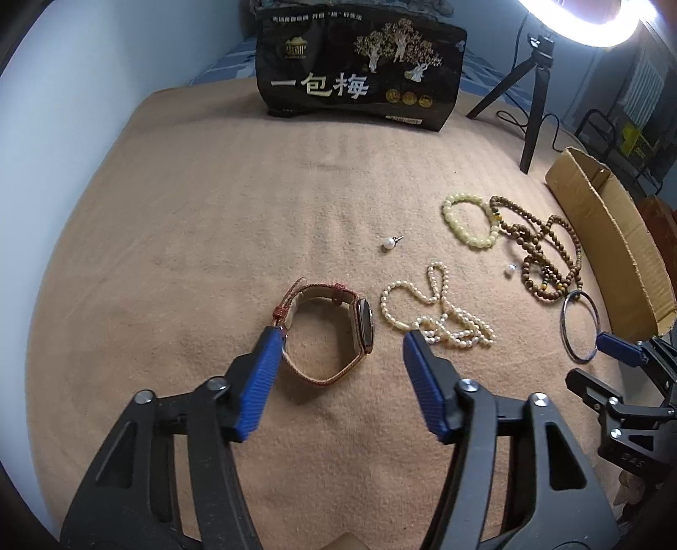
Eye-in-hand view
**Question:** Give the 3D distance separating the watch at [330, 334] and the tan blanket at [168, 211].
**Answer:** 7.0 in

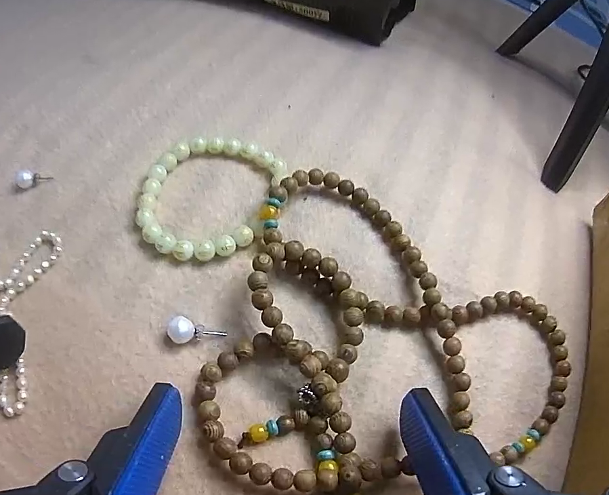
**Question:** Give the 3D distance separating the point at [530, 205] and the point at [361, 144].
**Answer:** 3.5 in

